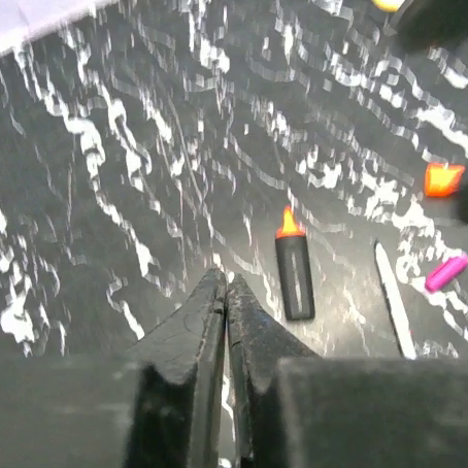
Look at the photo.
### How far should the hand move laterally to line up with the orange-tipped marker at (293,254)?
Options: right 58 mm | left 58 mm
right 58 mm

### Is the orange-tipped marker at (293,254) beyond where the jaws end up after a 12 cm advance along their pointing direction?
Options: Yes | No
Yes

